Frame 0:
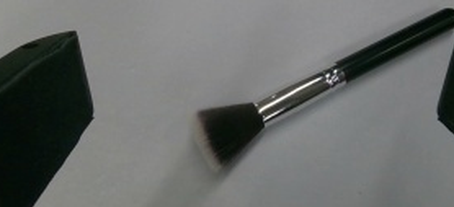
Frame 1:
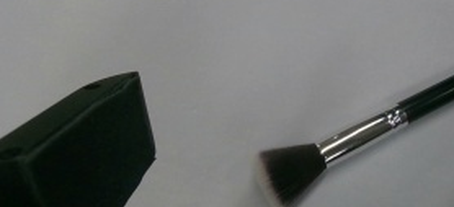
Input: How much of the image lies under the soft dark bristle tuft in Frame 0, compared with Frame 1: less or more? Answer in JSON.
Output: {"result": "more"}
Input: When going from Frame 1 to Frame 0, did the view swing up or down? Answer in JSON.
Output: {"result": "down"}
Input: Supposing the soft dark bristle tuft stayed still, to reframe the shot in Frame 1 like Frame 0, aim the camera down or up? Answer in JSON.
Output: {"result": "down"}
